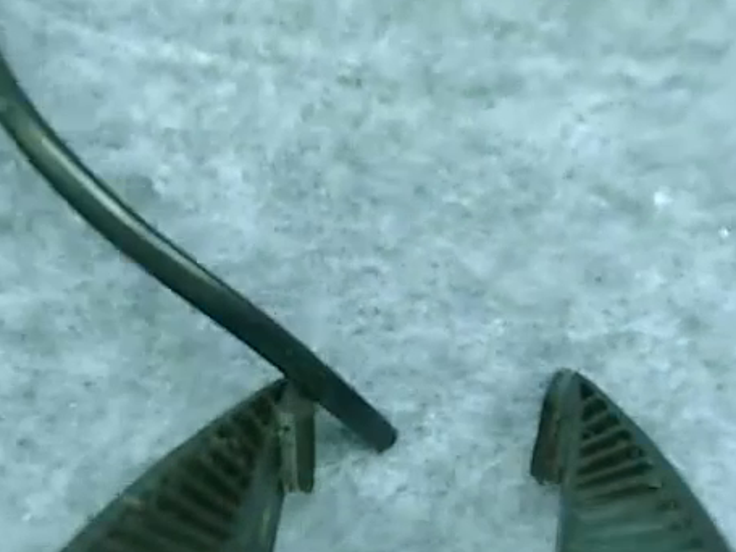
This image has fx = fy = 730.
* **distance from camera to the spot at (402, 531):** 5.4 inches
* **distance the spot at (92, 250) to the spot at (402, 531):** 3.1 inches
* **the spot at (134, 18) depth estimate:** 5.4 inches
